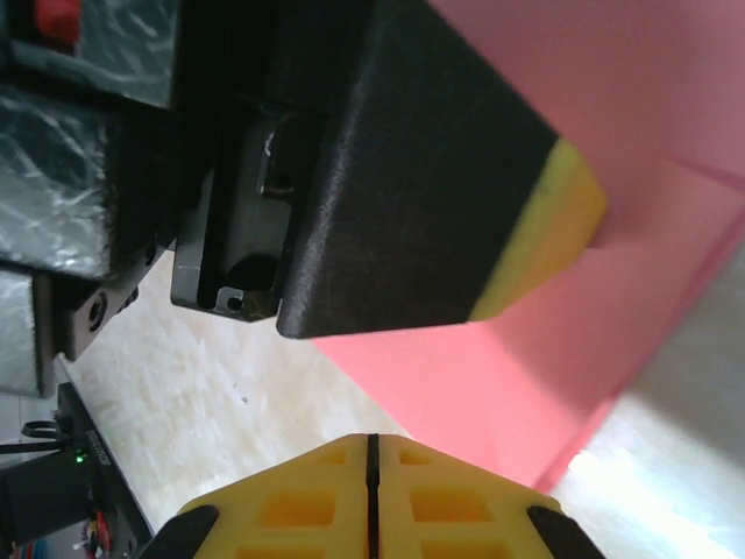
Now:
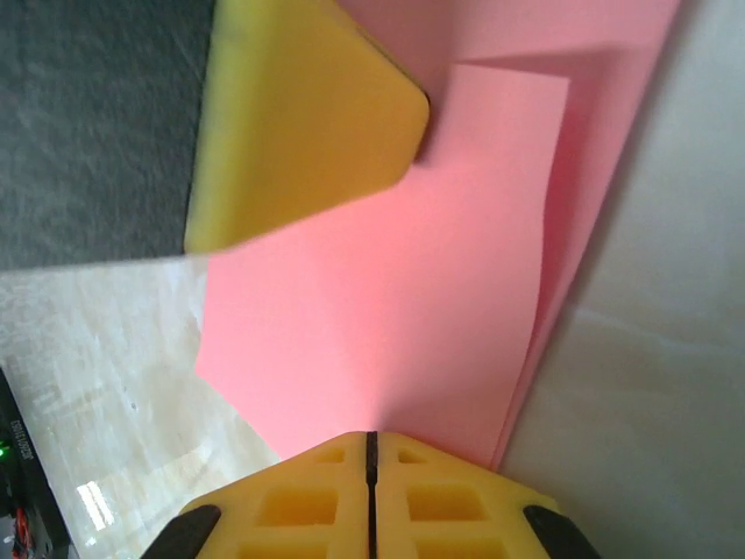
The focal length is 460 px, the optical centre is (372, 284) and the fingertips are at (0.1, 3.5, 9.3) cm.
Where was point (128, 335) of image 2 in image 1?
[241, 337]
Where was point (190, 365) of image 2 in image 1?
[315, 356]
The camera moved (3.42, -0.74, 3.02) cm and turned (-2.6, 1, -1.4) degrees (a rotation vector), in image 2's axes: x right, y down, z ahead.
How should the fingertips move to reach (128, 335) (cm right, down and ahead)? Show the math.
Match in image 1: (241, 337)
Lens distortion: small
Corrected for the turn = (241, 337) rotated by (2.6, -1, 1.4) degrees = (232, 313)
Disparity in x = 232 - 128 = 104 px
Pixels from centre = 232 - 372 = -140 px
Depth = (focal length * move right - pixels from centre * move ahead) / disparity = (460 * 3.42 - (-140) * 3.02) / 104 = (1573.2 - (-422.8)) / 104 = 1996 / 104 = 19.2 cm
Right of the camera = (x - centre x) * depth / focal length = (128 - 372) * 19.2 / 460 = -10.2 cm
Down from the camera = (y - centre y) * depth / focal length = (335 - 284) * 19.2 / 460 = 2.1 cm
Offset = (right, down, depth) - fingertips = (-10.2, 2.1, 19.2) - (0.1, 3.5, 9.3) = (-10.3, -1.4, 9.9) cm
Is that point where the fingertips would close? no
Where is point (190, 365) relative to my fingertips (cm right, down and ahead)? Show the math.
Match in image 1: (315, 356)
Lens distortion: small
Corrected for the turn = (315, 356) rotated by (2.6, -1, 1.4) degrees = (306, 333)
Disparity in x = 306 - 190 = 116 px
Pixels from centre = 306 - 372 = -66 px
Depth = (focal length * move right - pixels from centre * move ahead) / disparity = (460 * 3.42 - (-66) * 3.02) / 116 = (1573.2 - (-199.32)) / 116 = 1772.52 / 116 = 15.3 cm
Right of the camera = (x - centre x) * depth / focal length = (190 - 372) * 15.3 / 460 = -6.1 cm
Down from the camera = (y - centre y) * depth / focal length = (365 - 284) * 15.3 / 460 = 2.7 cm
Offset = (right, down, depth) - fingertips = (-6.1, 2.7, 15.3) - (0.1, 3.5, 9.3) = (-6.2, -0.8, 6.0) cm
Is that point where the fingertips would close? no
